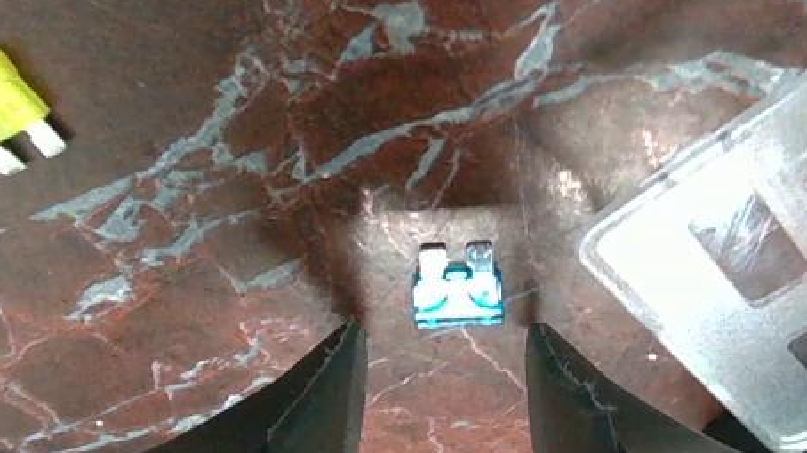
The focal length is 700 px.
the blue fuse distance (gripper tips)	13 millimeters
